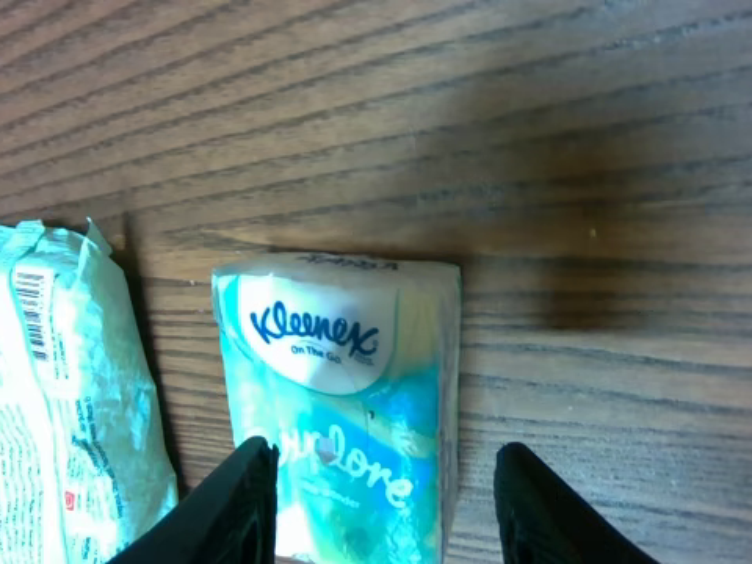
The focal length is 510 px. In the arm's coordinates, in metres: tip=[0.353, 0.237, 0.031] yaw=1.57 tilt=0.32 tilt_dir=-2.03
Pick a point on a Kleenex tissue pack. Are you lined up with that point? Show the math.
Kleenex tissue pack: pixel (339, 323)
Where the gripper would land: (399, 464)
Gap right in the image: about -0.011 m
Gap up in the image: about 0.027 m
Image right, in the arm's axes = (cos(yaw), sin(yaw)) = (cos(1.57), sin(1.57)) = (0.001, 1.000)
Image up, in the arm's axes = (-sin(yaw), cos(yaw)) = (-1.000, 0.001)
Move = gap right * image right + gap up * image up = -0.011 * (0.001, 1.000) + 0.027 * (-1.000, 0.001) = (-0.027, -0.011) m
Target = tip + move = (0.353, 0.237) + (-0.027, -0.011) = (0.326, 0.226) m
Distance to move = sqrt((-0.027)^2 + (-0.011)^2) = 0.029 m
Lined up (within 0.02 m)? 0.029 >= 0.02, so no
